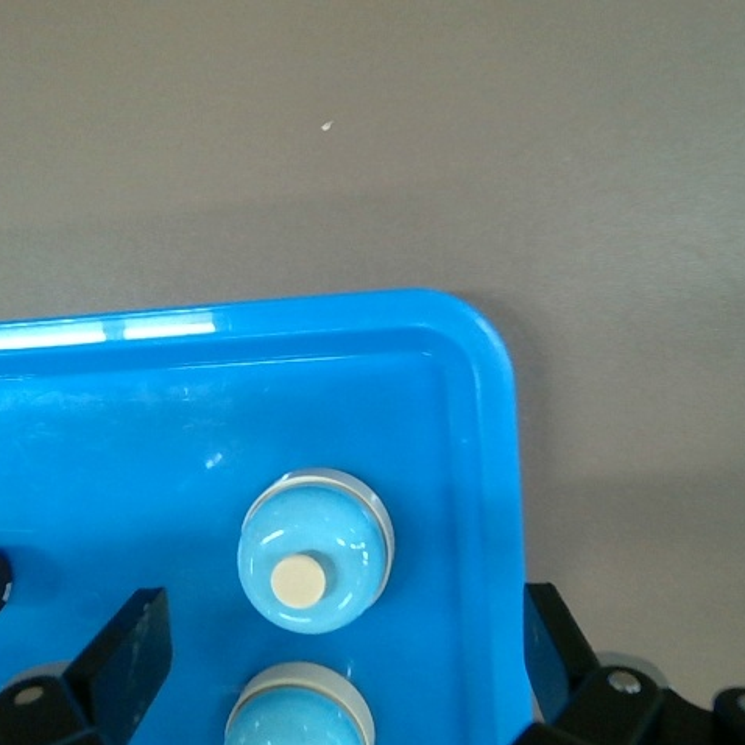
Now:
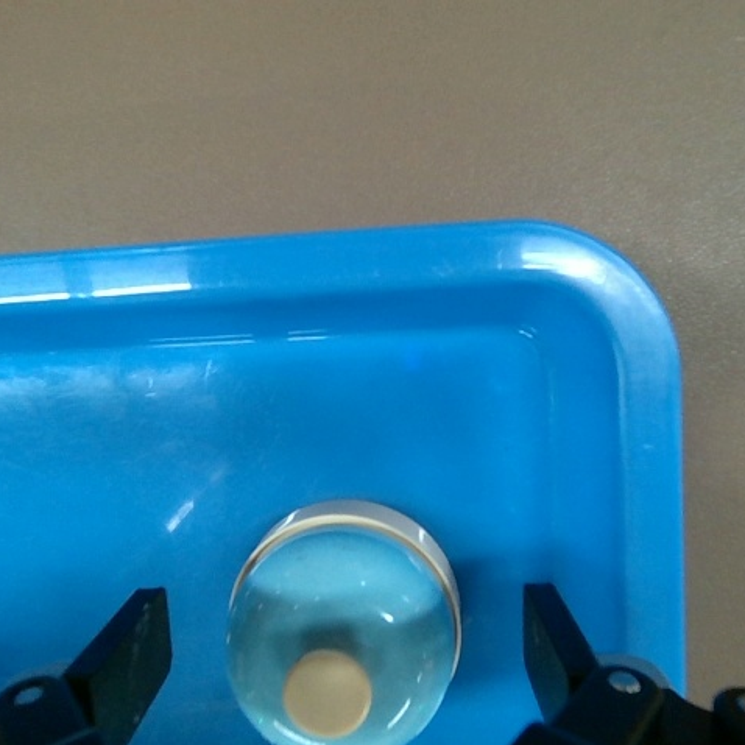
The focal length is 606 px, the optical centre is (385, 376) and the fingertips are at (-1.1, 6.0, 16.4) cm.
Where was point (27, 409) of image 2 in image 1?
[105, 410]
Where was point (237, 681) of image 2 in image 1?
[245, 579]
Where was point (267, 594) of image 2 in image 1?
[263, 526]
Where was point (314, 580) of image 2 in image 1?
[293, 517]
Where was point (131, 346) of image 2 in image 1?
[175, 368]
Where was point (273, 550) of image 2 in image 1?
[269, 498]
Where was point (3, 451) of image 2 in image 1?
[88, 439]
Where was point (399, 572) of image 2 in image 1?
[347, 512]
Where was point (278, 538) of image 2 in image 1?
[273, 490]
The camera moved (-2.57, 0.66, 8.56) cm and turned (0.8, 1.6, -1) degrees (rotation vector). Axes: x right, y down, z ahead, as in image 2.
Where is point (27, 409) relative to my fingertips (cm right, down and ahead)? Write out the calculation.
Match in image 1: (105, 410)
Lens distortion: small
With the camera's turn undone = (105, 410) rotated by (-0.8, -1.6, 1) degrees = (83, 414)
Shift in x = 83 − 27 = 56 px
Pixels from centre = 83 − 385 = -302 px
Depth = (focal length × move right − pixels from centre × move ahead) ÷ shift = (606 × (-2.57) − (-302) × 8.56) ÷ 56 = (-1557.42 − (-2585.12)) ÷ 56 = 1027.7 ÷ 56 = 18.4 cm
Right of the camera = (x − centre x) × depth ÷ focal length = (27 − 385) × 18.4 ÷ 606 = -10.9 cm
Down from the camera = (y − centre y) × depth ÷ focal length = (409 − 376) × 18.4 ÷ 606 = 1.0 cm
From the fingertips = (right, down, depth) − fingertips = (-10.9, 1.0, 18.4) − (-1.1, 6.0, 16.4) = (-9.8, -5.0, 2.0) cm
Between the fingers? no
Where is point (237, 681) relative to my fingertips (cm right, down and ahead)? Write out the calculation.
Match in image 1: (245, 579)
Lens distortion: small
With the camera's turn undone = (245, 579) rotated by (-0.8, -1.6, 1) degrees = (223, 587)
Shift in y = 587 − 681 = -94 px
Pixels from centre = 587 − 376 = 211 px
Depth = (focal length × move down − pixels from centre × move ahead) ÷ shift = (606 × 0.66 − 211 × 8.56) ÷ (-94) = (399.96 − 1806.16) ÷ (-94) = -1406.2 ÷ (-94) = 15.0 cm
Right of the camera = (x − centre x) × depth ÷ focal length = (237 − 385) × 15.0 ÷ 606 = -3.7 cm
Down from the camera = (y − centre y) × depth ÷ focal length = (681 − 376) × 15.0 ÷ 606 = 7.5 cm
From the fingertips = (right, down, depth) − fingertips = (-3.7, 7.5, 15.0) − (-1.1, 6.0, 16.4) = (-2.6, 1.5, -1.4) cm
Between the fingers? maybe
